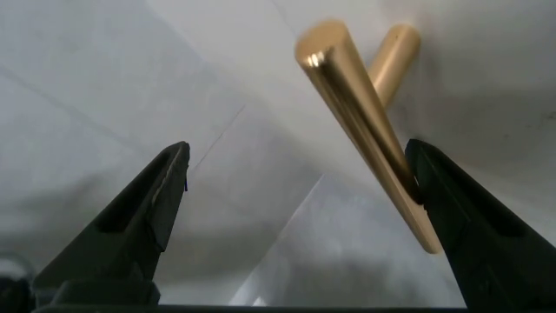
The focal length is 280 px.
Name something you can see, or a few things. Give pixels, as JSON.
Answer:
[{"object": "handle", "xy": [365, 122]}]

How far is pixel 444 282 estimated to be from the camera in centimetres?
60.1
